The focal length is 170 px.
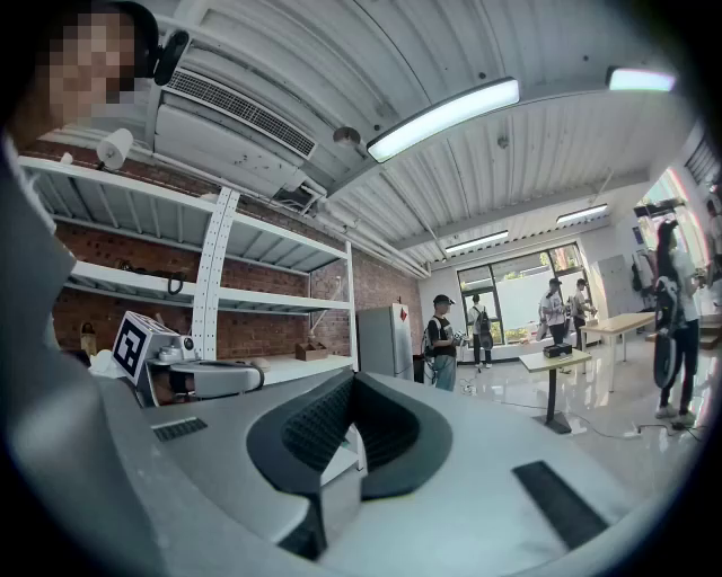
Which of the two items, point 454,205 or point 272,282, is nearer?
point 272,282

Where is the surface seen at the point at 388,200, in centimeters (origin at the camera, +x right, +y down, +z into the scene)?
(42.3, -119.9, 213.7)

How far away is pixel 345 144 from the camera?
975mm

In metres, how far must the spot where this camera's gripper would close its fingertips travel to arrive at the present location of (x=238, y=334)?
1.463

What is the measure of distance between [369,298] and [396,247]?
1.288 meters

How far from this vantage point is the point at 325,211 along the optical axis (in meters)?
1.722

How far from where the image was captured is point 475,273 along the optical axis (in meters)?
4.088

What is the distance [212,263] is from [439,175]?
7.539 ft

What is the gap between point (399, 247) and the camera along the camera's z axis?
128.23 inches

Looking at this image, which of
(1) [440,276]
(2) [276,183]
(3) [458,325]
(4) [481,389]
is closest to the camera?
(2) [276,183]

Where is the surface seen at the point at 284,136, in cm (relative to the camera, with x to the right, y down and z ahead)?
(-55.2, -115.3, 97.9)

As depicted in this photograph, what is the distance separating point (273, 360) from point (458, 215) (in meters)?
3.163

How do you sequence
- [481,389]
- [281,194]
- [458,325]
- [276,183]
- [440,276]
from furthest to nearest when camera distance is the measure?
[440,276] → [458,325] → [481,389] → [281,194] → [276,183]

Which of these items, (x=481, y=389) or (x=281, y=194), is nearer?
(x=281, y=194)

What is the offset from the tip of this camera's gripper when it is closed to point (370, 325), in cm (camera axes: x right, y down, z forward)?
(17.5, 42.5, 204.0)

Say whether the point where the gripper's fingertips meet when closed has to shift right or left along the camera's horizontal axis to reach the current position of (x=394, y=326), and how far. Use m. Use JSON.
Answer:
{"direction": "right", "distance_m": 0.438}

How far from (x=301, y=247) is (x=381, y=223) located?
1.826 metres

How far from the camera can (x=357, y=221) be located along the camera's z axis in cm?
202.1

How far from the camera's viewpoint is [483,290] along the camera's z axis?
390.8 cm

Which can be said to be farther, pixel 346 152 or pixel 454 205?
pixel 454 205

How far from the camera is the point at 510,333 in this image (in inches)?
129.45

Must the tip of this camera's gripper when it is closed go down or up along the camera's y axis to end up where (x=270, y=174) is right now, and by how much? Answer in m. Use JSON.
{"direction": "up", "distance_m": 1.029}

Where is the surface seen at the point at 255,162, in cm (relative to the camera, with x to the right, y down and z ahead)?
(-81.9, -100.9, 106.0)

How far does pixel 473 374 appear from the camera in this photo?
288.0cm

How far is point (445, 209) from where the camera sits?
2312 mm

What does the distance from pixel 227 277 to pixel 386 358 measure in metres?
1.844

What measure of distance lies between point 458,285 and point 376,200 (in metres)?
3.416
